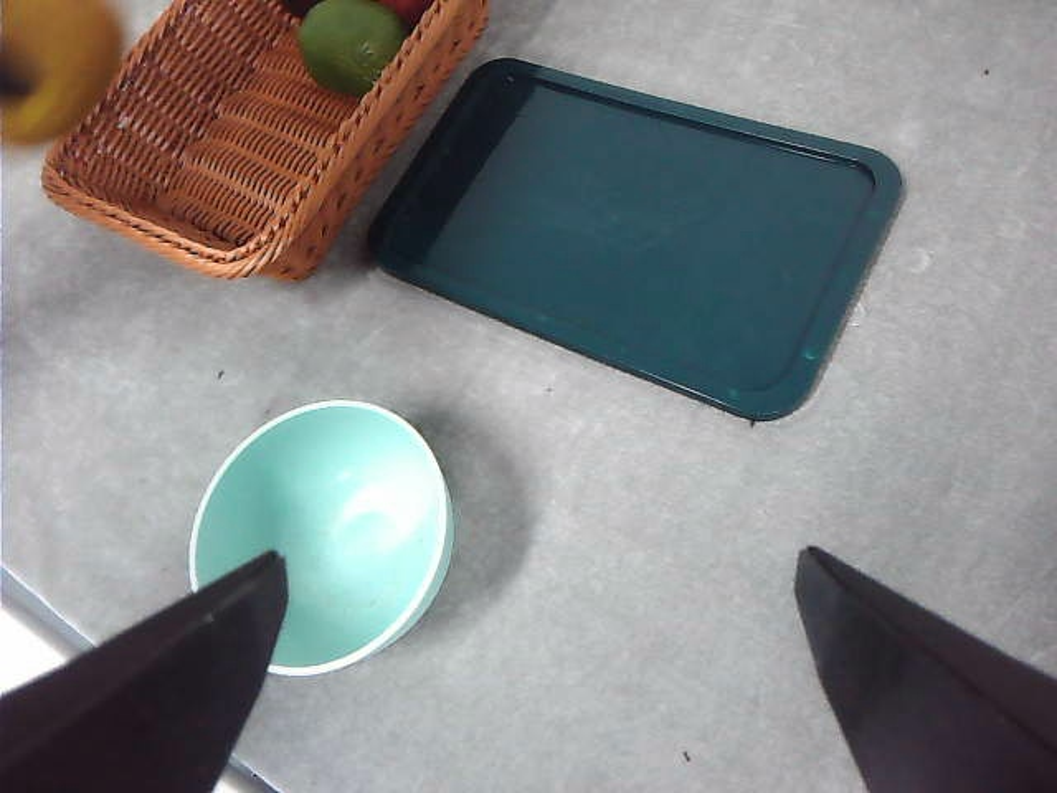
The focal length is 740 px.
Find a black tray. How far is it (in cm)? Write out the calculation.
Pixel: (636, 232)
Edge pixels: (429, 134), (855, 302)
Apparent size = √((855 - 429)² + (302 - 134)²) = 458 px
True size ≈ 27.3 cm
Distance = focal length × true size / apparent size = 740 × 27.3 / 458 = 44.1 cm
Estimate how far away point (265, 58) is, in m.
0.520
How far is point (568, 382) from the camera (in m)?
0.389
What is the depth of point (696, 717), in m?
0.316
